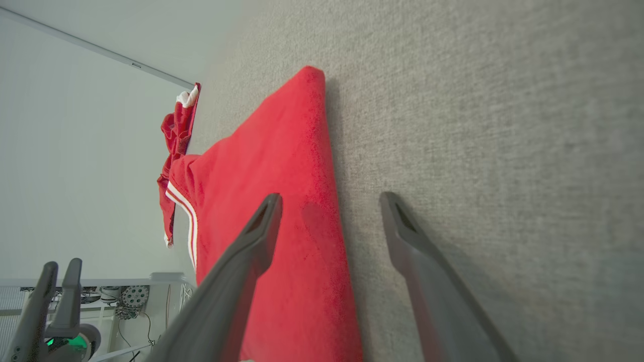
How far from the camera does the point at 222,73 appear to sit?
1.055ft

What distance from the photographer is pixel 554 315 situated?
0.06m

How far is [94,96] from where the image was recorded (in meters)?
0.99

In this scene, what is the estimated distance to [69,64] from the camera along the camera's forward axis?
923 millimetres

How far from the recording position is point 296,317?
0.12 m

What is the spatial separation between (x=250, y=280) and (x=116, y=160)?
50.66 inches

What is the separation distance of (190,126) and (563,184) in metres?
0.47

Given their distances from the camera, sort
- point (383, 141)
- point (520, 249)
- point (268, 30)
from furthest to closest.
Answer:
point (268, 30), point (383, 141), point (520, 249)

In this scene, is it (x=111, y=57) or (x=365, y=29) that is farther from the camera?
(x=111, y=57)

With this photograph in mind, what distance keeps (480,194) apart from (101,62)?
4.686 ft

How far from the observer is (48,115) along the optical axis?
0.88 metres

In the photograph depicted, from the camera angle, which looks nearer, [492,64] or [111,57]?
[492,64]

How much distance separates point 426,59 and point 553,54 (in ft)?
0.13

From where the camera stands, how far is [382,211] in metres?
0.10

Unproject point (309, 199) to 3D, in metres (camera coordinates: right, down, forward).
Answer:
(-0.006, 0.010, 0.123)

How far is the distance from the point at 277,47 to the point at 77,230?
3.607ft

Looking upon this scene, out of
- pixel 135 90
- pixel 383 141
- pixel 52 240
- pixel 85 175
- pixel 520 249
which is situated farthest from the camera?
pixel 135 90

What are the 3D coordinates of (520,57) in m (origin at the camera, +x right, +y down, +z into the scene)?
(0.058, -0.036, 0.070)

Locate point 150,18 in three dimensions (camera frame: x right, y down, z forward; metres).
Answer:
(-0.575, -0.547, 0.811)

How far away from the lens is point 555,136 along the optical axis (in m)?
0.06

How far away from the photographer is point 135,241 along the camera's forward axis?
0.99m

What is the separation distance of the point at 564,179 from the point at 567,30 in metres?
0.04

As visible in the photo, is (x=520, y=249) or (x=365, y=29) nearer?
(x=520, y=249)
